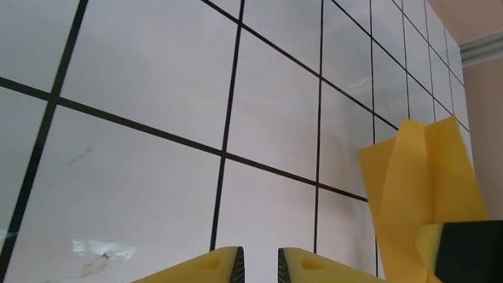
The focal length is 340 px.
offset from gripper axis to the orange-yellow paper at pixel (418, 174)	right by 12.0 centimeters and down by 6.4 centimeters
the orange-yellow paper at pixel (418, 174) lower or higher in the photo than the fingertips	higher
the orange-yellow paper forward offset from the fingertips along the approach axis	14.8 centimeters
